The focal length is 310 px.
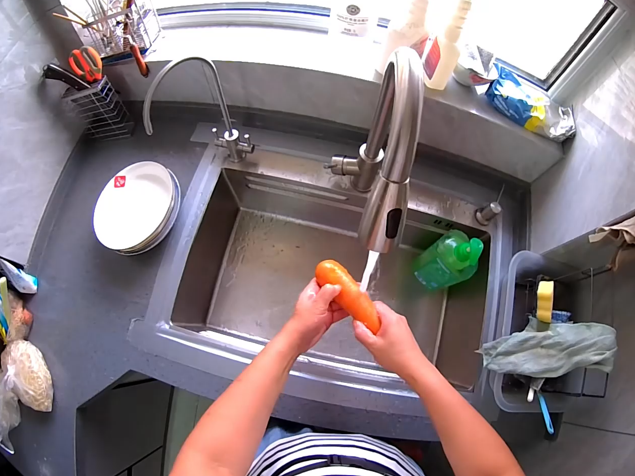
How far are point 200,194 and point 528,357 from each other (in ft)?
2.399

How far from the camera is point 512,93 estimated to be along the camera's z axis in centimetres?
49.3

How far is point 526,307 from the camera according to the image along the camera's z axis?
537mm

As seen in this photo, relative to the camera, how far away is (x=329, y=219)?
0.862 metres

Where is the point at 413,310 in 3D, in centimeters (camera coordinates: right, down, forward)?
(33.8, 25.2, 103.9)

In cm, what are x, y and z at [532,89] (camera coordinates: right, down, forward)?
(46.0, -34.5, 51.0)

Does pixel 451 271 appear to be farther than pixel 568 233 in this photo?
Yes

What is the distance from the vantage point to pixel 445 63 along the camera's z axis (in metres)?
0.459

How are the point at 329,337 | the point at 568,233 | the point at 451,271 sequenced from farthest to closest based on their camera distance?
the point at 329,337
the point at 451,271
the point at 568,233

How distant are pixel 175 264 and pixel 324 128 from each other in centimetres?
43.6

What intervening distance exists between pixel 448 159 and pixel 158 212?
0.637 m

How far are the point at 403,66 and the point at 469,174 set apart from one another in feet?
1.628

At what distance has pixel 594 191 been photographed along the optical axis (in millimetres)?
401

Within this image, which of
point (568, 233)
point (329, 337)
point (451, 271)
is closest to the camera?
point (568, 233)

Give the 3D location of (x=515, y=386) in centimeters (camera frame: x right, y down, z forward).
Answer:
(39.9, 29.5, 48.4)

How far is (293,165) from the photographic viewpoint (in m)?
0.683

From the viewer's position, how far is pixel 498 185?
675mm

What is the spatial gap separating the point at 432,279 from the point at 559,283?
319 millimetres

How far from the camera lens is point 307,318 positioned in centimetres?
42.8

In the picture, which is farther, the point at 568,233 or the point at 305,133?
the point at 305,133

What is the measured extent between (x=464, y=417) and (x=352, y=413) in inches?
10.03

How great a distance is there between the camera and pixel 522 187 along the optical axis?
2.135ft

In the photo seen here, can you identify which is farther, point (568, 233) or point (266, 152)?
point (266, 152)
